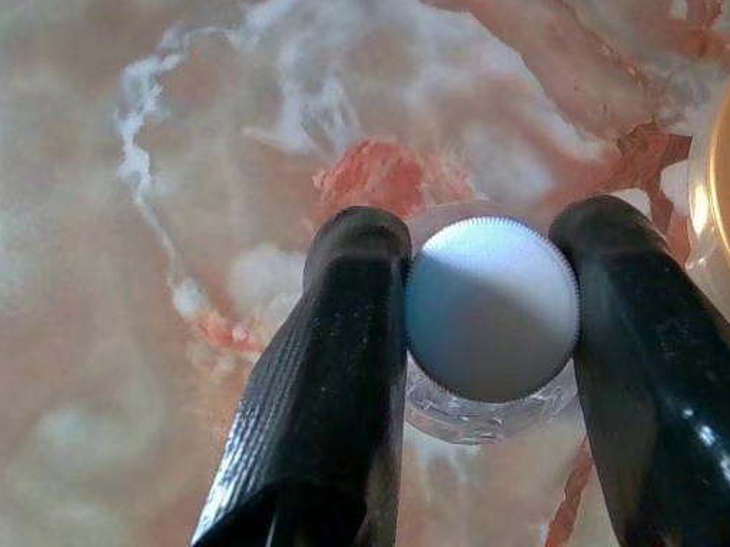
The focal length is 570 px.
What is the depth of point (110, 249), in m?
0.227
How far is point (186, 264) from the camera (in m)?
0.226
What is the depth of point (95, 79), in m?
0.243
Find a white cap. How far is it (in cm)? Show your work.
Location: (491, 304)
Endpoints: (491, 218), (491, 401)
Span in pixels = 401 − 218 = 183 px
True span ≈ 2.7 cm
Distance from the camera = focal length × true span ÷ span in pixels = 570 × 2.7 ÷ 183 = 8.4 cm
